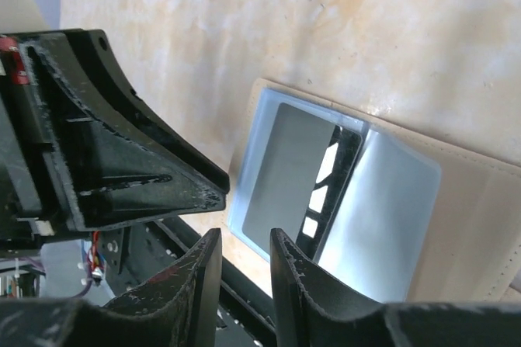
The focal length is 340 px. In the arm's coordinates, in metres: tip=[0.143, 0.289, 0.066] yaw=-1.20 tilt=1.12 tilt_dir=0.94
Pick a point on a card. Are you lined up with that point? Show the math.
Card: pixel (286, 178)
Spot straight below the gripper: (318, 226)
Gap right in the image ≈ -0.023 m
Gap up in the image ≈ 0.026 m
Image right, in the arm's axes = (cos(yaw), sin(yaw)) = (cos(-1.20), sin(-1.20)) = (0.362, -0.932)
Image up, in the arm's axes = (-sin(yaw), cos(yaw)) = (0.932, 0.362)
Move = gap right × image right + gap up × image up = -0.023 × (0.362, -0.932) + 0.026 × (0.932, 0.362) = (0.016, 0.031) m
Target = tip + move = (0.143, 0.289) + (0.016, 0.031) = (0.159, 0.320) m
Length of the move = √(0.016² + 0.031²) = 0.035 m
Lined up (within 0.02 m)? 0.035 ≥ 0.02, so no
